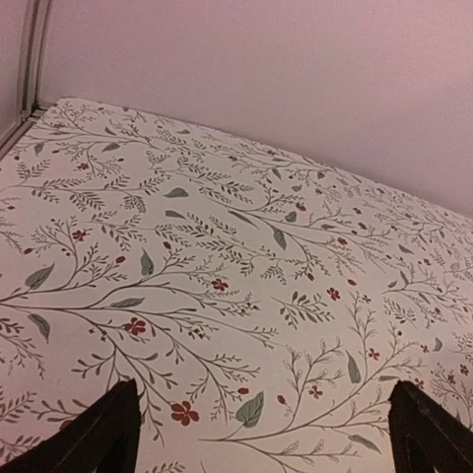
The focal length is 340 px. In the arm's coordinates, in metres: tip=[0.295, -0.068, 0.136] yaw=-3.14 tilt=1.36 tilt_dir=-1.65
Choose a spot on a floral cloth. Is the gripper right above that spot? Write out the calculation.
Floral cloth: pixel (265, 286)
Where the gripper would land: (183, 469)
Offset right in the image ≈ 0.055 m
Offset up in the image ≈ 0.180 m
Image right, in the arm's axes = (cos(yaw), sin(yaw)) = (cos(-3.14), sin(-3.14)) = (-1.000, -0.002)
Image up, in the arm's axes = (-sin(yaw), cos(yaw)) = (0.002, -1.000)
Move = offset right · image right + offset up · image up = 0.055 · (-1.000, -0.002) + 0.180 · (0.002, -1.000) = (-0.055, -0.180) m
Target = tip + move = (0.295, -0.068) + (-0.055, -0.180) = (0.240, -0.248) m
Length of the move = √((-0.055)² + (-0.180)²) = 0.188 m
Lined up (within 0.02 m)? 0.188 ≥ 0.02, so no
